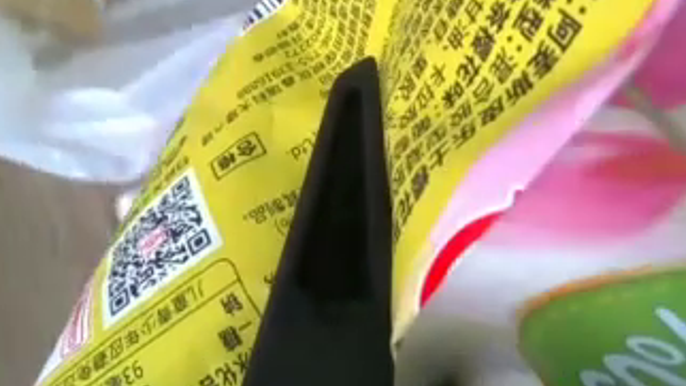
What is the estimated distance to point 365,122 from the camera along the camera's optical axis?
96mm

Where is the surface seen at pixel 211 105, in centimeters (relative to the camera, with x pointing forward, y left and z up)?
(12.8, 2.5, 1.6)

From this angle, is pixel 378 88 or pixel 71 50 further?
pixel 71 50

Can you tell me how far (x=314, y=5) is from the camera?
131 millimetres

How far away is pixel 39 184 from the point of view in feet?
1.316

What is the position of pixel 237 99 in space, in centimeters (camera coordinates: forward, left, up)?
(12.5, 1.9, 1.7)

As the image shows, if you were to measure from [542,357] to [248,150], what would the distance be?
69 millimetres

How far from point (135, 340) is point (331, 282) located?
41 mm

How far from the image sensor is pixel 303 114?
0.392ft

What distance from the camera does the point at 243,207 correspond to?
0.366 feet

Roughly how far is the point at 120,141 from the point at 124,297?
0.687 feet

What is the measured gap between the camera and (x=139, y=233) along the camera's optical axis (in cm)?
11.9

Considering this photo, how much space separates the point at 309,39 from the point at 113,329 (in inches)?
2.42

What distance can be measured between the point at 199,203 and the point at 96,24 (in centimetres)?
31.7

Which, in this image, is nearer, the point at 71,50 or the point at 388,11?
the point at 388,11

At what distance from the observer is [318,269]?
0.082 metres

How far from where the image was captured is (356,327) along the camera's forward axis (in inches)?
2.98

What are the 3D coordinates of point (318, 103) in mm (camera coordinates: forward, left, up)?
(120, 4, 16)

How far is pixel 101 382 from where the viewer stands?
10.5 cm
